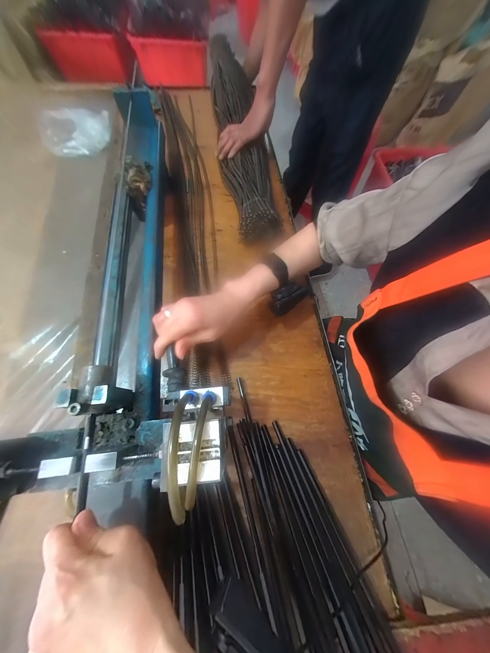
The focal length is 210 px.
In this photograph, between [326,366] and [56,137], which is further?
[56,137]

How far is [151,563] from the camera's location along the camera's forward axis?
6.87 inches

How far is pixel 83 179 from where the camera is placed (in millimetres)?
535

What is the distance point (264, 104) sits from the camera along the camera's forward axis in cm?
44.4

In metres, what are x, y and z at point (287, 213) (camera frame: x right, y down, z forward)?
(0.105, -0.279, 0.512)

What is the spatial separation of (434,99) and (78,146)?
165.9 centimetres

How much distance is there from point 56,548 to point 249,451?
0.744ft

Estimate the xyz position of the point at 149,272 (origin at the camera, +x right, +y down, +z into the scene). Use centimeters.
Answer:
(-16.3, -9.2, 35.3)

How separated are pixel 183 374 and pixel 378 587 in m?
0.392

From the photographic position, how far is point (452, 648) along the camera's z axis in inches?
9.32

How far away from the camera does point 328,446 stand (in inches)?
13.10

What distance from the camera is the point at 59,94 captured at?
0.632m

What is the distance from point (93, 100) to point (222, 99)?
0.386 m

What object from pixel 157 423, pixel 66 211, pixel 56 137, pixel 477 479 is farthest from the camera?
pixel 56 137

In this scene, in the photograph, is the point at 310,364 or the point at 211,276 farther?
the point at 211,276

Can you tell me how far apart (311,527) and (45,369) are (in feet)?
1.611

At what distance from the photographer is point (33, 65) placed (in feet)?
3.841

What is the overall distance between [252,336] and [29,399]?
380 mm

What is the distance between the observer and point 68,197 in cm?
49.1

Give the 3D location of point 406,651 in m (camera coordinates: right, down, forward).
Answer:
(0.189, 0.382, 0.244)

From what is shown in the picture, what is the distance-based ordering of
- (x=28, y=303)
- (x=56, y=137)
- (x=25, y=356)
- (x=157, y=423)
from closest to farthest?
(x=157, y=423)
(x=25, y=356)
(x=28, y=303)
(x=56, y=137)

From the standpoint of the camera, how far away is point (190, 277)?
1.456 ft
